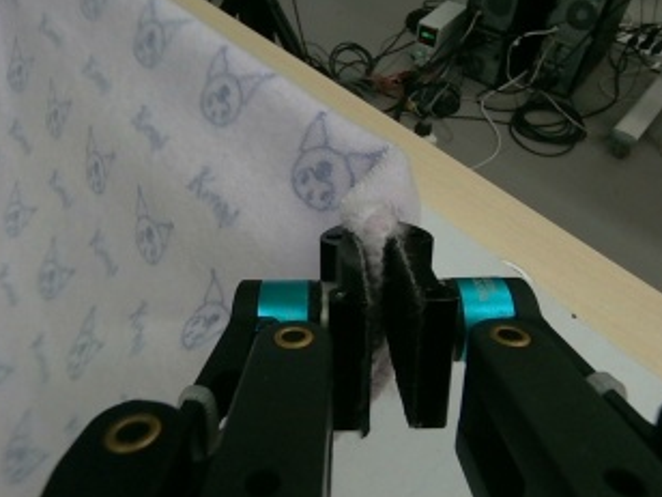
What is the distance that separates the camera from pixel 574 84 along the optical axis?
144.3 cm

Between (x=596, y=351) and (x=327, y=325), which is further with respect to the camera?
(x=596, y=351)

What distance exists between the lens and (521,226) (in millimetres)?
348

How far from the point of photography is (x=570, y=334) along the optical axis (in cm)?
28.5

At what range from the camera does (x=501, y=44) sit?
4.701 ft

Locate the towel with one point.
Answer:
[84, 203]

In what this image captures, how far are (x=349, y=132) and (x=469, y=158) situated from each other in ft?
4.01

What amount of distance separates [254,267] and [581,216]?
119.4cm

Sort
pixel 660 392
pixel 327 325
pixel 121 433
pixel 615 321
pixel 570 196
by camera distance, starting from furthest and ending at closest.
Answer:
pixel 570 196 > pixel 615 321 > pixel 660 392 > pixel 327 325 > pixel 121 433

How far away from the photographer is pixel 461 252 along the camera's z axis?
0.32m

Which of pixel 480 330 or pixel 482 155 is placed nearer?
pixel 480 330

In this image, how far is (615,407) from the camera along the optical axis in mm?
61

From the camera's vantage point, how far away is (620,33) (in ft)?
5.29

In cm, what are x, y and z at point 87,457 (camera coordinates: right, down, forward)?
(-2.7, 2.3, 5.1)

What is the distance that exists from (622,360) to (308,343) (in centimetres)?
27.4

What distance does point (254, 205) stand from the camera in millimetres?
167

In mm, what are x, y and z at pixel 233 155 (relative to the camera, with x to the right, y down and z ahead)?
(-36, -34, 173)

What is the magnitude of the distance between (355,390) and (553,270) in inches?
11.18
